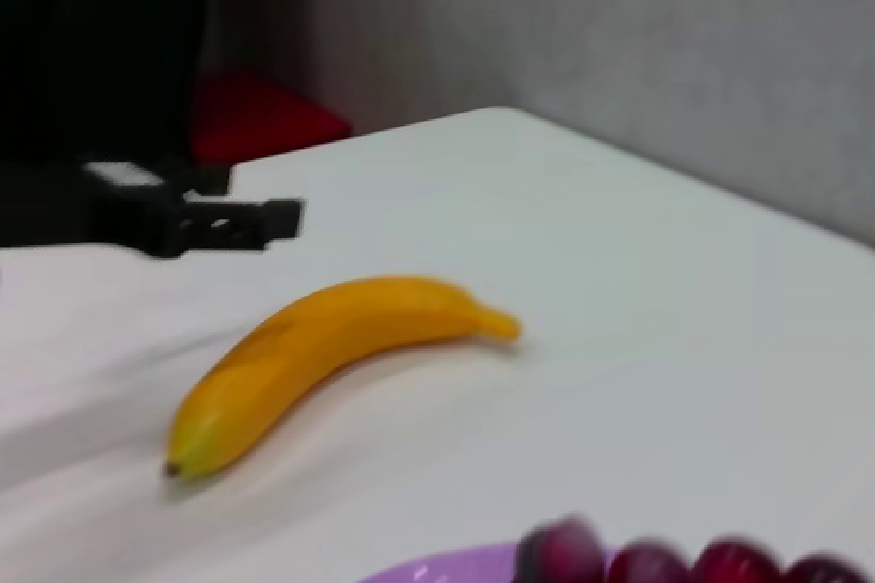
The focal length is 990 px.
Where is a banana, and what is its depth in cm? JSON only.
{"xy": [358, 319], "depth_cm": 50.2}
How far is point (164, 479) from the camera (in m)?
0.438
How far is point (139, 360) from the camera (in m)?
0.529
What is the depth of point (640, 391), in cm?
49.5
